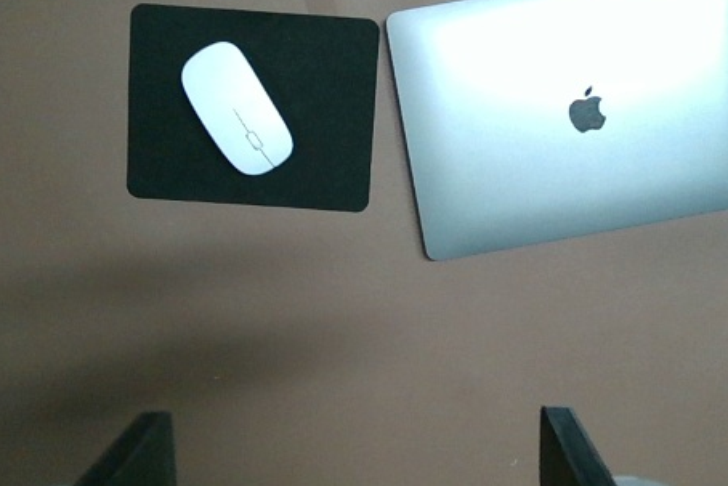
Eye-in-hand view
the laptop at (581,108) left or right of hand = Right
the laptop at (581,108) vertical displacement from gripper boresight, wrist camera = 9.8 centimetres up
